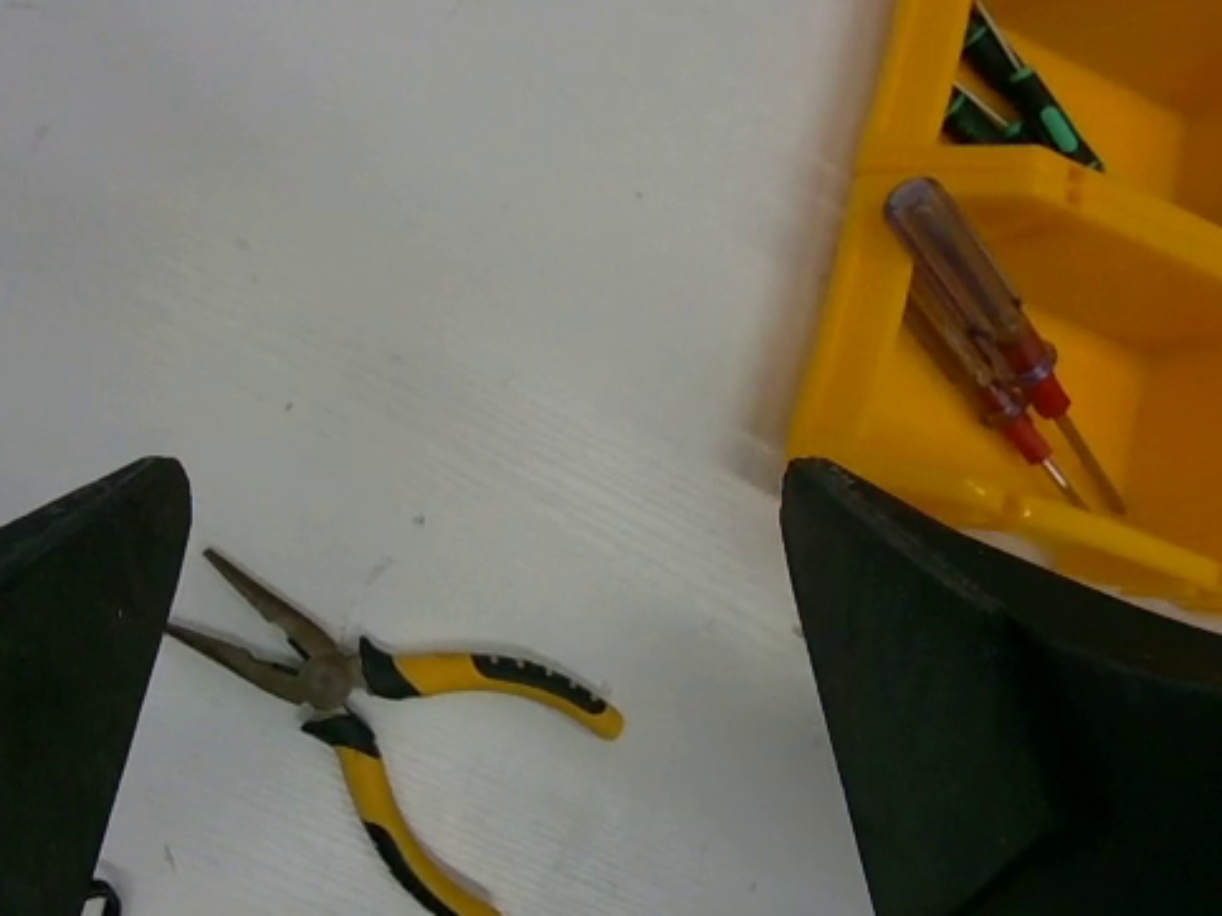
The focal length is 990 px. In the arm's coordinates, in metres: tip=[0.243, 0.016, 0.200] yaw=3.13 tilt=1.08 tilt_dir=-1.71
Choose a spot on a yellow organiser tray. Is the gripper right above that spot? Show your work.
Yellow organiser tray: at (1167, 272)
Going straight down, the gripper lands at: (378, 520)
Offset right in the picture ≈ 0.282 m
Offset up in the picture ≈ 0.087 m
Picture right, in the arm's axes = (cos(yaw), sin(yaw)) = (cos(3.13), sin(3.13)) = (-1.000, 0.012)
Picture up, in the arm's axes = (-sin(yaw), cos(yaw)) = (-0.012, -1.000)
Move = offset right × picture right + offset up × picture up = 0.282 × (-1.000, 0.012) + 0.087 × (-0.012, -1.000) = (-0.283, -0.084) m
Target = tip + move = (0.243, 0.016) + (-0.283, -0.084) = (-0.040, -0.068) m
Length of the move = √((-0.283)² + (-0.084)²) = 0.295 m
Lined up (within 0.02 m)? 0.295 ≥ 0.02, so no
